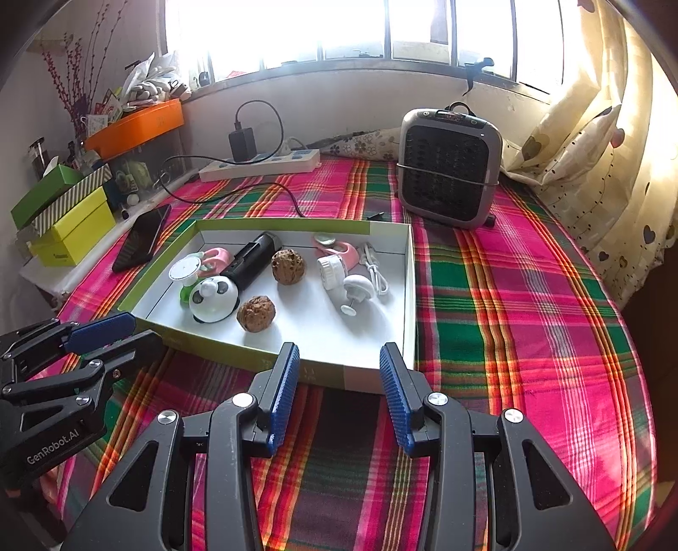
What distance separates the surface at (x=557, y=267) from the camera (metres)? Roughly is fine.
0.23 metres
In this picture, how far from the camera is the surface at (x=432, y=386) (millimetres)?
154 millimetres
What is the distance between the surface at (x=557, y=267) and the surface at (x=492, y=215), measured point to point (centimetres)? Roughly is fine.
11 centimetres
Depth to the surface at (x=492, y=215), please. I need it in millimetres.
287 millimetres
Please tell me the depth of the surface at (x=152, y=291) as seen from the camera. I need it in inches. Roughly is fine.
8 inches
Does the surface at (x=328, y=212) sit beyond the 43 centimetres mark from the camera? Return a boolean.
false
